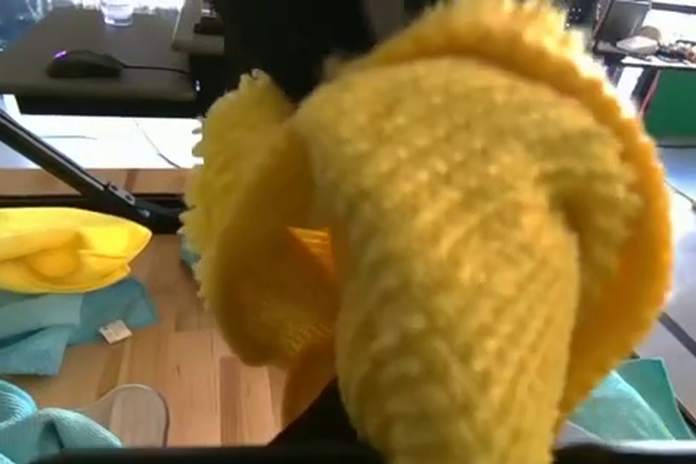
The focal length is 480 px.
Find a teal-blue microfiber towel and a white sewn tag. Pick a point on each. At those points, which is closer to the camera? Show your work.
Teal-blue microfiber towel: at (21, 329), depth ≈ 39.7 cm
White sewn tag: at (115, 332), depth ≈ 46.4 cm
Comparison: 39.7 < 46.4
Answer: teal-blue microfiber towel
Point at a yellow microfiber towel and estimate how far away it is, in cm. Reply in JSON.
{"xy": [14, 249], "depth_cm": 40.1}
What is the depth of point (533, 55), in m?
0.064
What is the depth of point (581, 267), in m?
0.068
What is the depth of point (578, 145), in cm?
6.3
